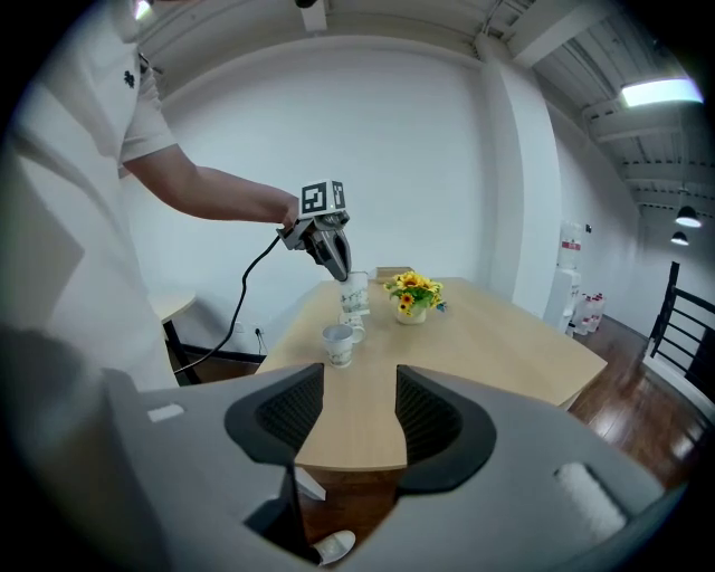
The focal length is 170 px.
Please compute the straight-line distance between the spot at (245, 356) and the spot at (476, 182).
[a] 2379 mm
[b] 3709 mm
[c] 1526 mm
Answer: [a] 2379 mm
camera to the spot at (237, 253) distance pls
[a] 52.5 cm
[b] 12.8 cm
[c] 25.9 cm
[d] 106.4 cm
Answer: [d] 106.4 cm
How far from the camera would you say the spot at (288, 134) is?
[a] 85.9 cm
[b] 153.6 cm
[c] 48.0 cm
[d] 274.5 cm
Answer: [a] 85.9 cm
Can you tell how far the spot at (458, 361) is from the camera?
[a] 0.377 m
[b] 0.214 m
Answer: [a] 0.377 m
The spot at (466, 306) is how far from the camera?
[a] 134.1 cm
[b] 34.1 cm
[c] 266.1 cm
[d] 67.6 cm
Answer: [d] 67.6 cm
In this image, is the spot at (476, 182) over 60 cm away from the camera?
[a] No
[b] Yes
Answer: [b] Yes
